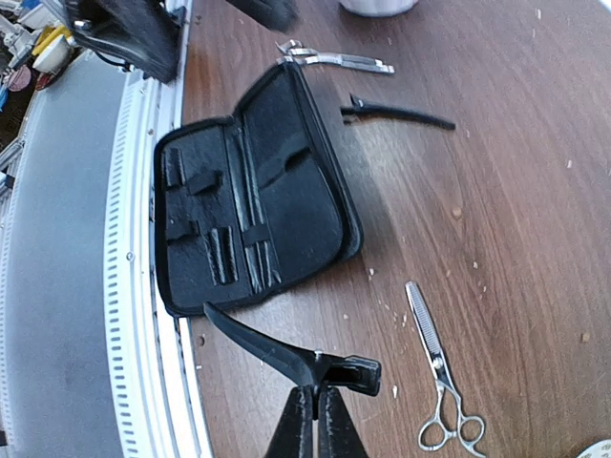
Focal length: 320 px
(1) What depth would a depth sensor at the camera report for the point at (393, 197)? In m, please.
Solution: 0.288 m.
(2) What's the z-distance of the point at (94, 390) from the camera? In m, please.
Solution: 0.302 m.
(3) Need depth of the point at (502, 403) from the camera. In m, please.
Solution: 0.208 m.
(4) Range to the point at (277, 292)? In m, please.
Solution: 0.284 m.
(5) Looking at this photo, what's the depth of the point at (253, 421)? In m, please.
Solution: 0.255 m.
(6) How far off is the point at (419, 307) from whoever took this picture? In m, please.
Solution: 0.251 m.
(7) What is the depth value of the point at (487, 177)? In m, please.
Solution: 0.270 m.
(8) Estimate the true distance between the point at (94, 390) and the point at (419, 307). In m, please.
Solution: 0.383 m.
